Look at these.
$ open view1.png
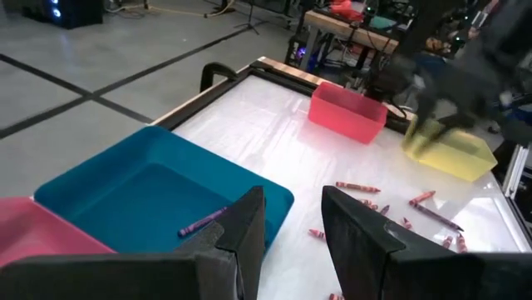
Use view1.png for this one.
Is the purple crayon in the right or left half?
left

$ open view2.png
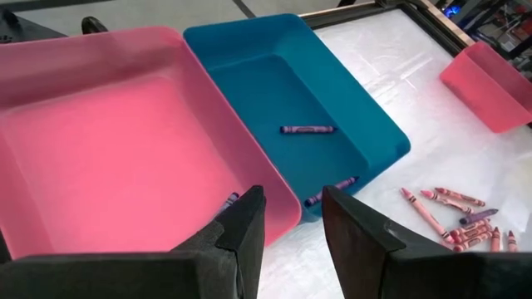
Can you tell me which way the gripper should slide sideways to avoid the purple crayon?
left

